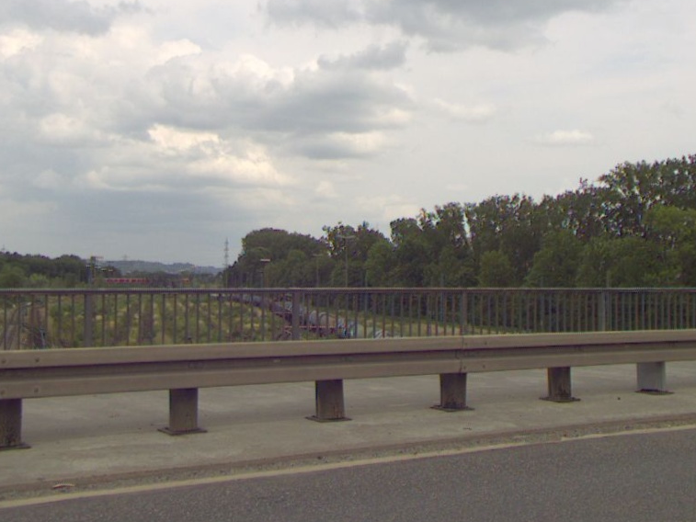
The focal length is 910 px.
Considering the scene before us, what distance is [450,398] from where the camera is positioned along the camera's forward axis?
8046mm

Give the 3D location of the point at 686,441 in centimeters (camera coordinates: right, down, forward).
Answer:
(256, 133, 720)

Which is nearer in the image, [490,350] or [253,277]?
[490,350]

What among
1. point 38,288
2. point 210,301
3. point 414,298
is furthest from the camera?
point 414,298

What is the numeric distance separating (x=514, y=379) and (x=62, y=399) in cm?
465

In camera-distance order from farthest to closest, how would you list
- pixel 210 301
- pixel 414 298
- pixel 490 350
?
pixel 414 298 → pixel 210 301 → pixel 490 350

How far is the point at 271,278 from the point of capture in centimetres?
1026

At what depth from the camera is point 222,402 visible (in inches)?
299

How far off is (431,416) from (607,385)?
2.71 metres

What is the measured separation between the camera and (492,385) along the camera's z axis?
9.09 meters

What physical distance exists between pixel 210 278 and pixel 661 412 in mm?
4672

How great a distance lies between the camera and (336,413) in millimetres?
7248

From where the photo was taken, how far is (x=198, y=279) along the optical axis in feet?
31.8

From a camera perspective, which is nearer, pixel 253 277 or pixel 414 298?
pixel 253 277

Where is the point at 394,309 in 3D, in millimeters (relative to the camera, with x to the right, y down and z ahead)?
(559, 574, 11284)

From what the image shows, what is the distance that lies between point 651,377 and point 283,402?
411cm

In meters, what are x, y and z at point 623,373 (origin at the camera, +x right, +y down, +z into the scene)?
(3.05, 1.21, 10.46)

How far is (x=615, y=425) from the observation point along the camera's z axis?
25.0ft

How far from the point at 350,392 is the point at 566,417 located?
191cm

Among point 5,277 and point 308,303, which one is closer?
point 5,277

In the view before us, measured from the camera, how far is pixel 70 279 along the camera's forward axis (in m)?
8.88

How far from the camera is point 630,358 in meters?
9.68

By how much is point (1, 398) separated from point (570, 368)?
687cm
